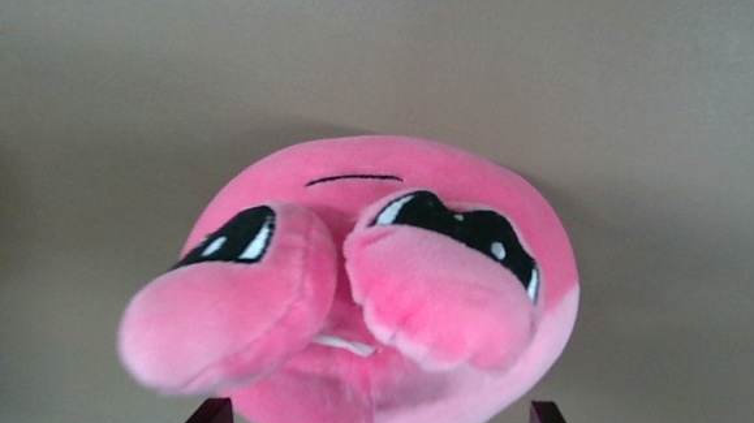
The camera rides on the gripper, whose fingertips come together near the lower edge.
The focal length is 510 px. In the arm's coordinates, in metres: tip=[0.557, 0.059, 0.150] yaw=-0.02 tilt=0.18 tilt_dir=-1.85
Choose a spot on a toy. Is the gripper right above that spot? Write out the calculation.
Toy: at (378, 292)
Spot straight below the gripper: (388, 400)
Offset right in the image ≈ 0.002 m
Offset up in the image ≈ 0.054 m
Image right, in the arm's axes = (cos(yaw), sin(yaw)) = (cos(-0.02), sin(-0.02)) = (1.000, -0.020)
Image up, in the arm's axes = (-sin(yaw), cos(yaw)) = (0.020, 1.000)
Move = offset right * image right + offset up * image up = 0.002 * (1.000, -0.020) + 0.054 * (0.020, 1.000) = (0.003, 0.054) m
Target = tip + move = (0.557, 0.059) + (0.003, 0.054) = (0.560, 0.113) m
Length of the move = sqrt(0.003^2 + 0.054^2) = 0.054 m
Lined up (within 0.02 m)? 0.054 >= 0.02, so no
